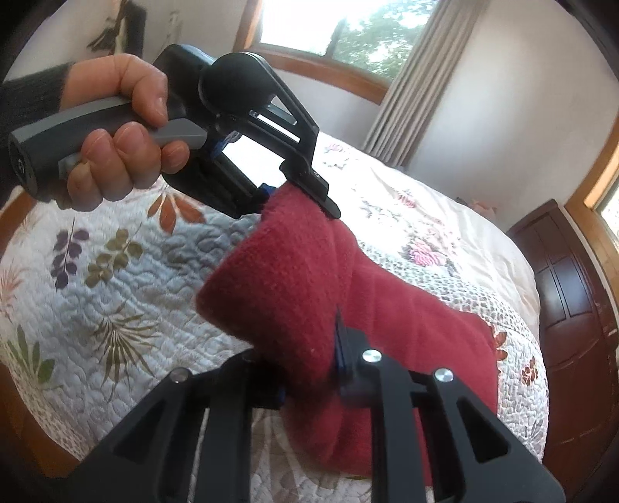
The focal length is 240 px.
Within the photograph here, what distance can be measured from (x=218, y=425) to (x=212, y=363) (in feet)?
0.668

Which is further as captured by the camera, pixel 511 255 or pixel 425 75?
pixel 425 75

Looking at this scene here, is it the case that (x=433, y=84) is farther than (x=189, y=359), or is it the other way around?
(x=433, y=84)

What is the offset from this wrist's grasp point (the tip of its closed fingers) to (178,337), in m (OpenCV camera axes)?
(-0.152, 0.054, 0.105)

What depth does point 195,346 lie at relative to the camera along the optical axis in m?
0.233

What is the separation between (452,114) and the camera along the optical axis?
1.236m

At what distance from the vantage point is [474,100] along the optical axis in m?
1.083

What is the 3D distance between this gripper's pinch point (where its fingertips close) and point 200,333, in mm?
177

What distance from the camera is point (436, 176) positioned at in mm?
1619

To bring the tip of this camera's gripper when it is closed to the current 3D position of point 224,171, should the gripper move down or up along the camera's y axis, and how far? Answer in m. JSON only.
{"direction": "up", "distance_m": 0.092}

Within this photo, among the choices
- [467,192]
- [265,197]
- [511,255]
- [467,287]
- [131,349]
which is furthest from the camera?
[467,192]

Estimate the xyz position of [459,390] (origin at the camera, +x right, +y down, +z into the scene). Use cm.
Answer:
(5.0, 4.3, 5.9)

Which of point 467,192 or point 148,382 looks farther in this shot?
point 467,192

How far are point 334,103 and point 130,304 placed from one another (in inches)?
72.74

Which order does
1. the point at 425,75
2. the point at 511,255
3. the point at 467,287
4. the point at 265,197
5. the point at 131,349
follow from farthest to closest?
the point at 425,75 > the point at 511,255 > the point at 467,287 > the point at 131,349 > the point at 265,197

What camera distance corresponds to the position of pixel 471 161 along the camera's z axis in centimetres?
139.7

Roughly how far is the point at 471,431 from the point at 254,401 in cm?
7.3

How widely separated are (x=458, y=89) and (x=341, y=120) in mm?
943

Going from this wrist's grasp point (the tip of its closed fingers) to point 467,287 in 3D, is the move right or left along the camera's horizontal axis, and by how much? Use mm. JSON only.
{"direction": "right", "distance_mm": 368}

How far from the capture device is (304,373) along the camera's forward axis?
8.2 cm

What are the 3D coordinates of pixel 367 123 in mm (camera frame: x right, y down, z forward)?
(438, -1020, 1557)

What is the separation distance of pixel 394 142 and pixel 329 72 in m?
0.739

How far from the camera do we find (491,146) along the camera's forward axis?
1240 millimetres

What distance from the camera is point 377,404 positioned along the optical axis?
0.200 feet

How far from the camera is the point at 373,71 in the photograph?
1319 millimetres

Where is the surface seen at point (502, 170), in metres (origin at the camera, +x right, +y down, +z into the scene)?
(1.502, -0.690, 1.307)

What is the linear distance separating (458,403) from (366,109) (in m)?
1.878
